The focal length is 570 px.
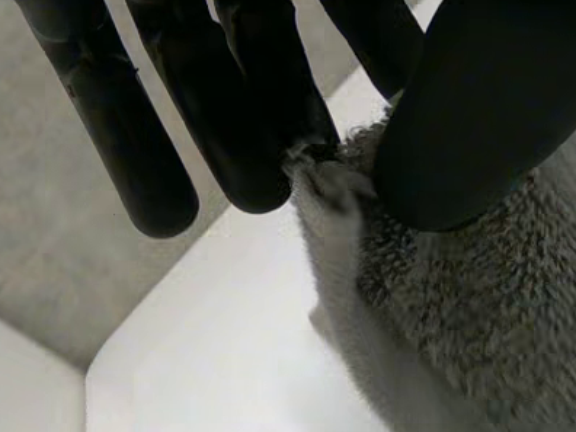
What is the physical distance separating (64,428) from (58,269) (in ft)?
0.65

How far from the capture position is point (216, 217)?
740 mm

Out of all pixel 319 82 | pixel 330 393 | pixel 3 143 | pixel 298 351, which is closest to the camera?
pixel 330 393

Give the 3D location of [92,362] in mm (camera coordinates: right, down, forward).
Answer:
(-237, 179, 708)

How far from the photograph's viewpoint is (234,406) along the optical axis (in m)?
0.41

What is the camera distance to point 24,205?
67.0cm

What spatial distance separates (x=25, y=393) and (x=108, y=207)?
22.7 cm

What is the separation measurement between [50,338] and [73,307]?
0.05 meters

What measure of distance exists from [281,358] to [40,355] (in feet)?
1.25

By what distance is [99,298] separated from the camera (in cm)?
71.9

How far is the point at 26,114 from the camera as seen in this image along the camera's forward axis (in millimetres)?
651

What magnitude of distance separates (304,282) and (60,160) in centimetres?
36.6

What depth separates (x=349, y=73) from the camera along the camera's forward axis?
0.76 meters

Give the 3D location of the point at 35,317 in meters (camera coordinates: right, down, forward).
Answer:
(-0.300, 0.122, 0.700)

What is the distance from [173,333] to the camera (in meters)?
0.58

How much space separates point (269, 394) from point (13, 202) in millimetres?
428

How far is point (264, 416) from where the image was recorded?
0.38 m

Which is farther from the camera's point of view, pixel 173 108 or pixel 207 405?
pixel 173 108

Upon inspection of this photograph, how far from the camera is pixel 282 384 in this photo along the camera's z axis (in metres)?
0.39

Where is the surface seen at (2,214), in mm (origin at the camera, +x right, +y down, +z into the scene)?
(-322, -2, 664)

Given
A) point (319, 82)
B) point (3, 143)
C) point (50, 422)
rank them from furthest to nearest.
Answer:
point (319, 82) → point (3, 143) → point (50, 422)

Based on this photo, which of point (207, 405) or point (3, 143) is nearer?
point (207, 405)

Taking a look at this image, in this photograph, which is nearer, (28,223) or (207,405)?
(207,405)
